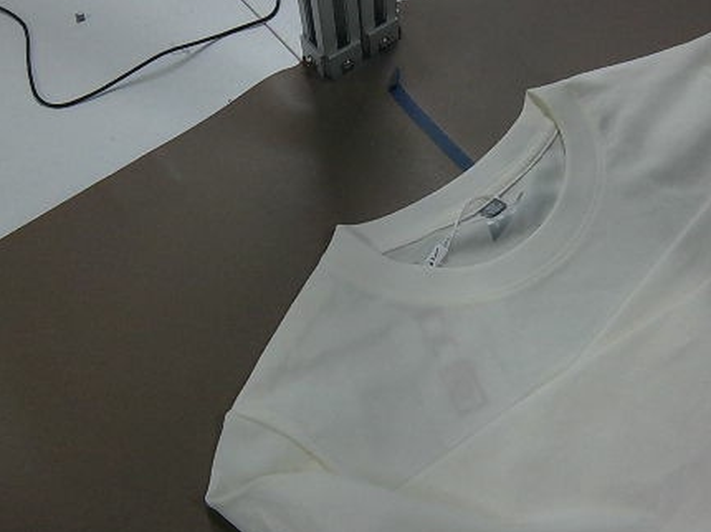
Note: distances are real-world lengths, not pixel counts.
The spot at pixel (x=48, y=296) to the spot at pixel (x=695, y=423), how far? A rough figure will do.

approx 381 mm

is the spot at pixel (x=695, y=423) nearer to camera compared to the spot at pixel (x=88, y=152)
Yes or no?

Yes.

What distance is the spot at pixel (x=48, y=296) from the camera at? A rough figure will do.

Its depth is about 476 mm.

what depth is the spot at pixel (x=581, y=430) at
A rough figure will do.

Looks like 415 mm.

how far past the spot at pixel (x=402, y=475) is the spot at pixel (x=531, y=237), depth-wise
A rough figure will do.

Around 62 mm, I think.

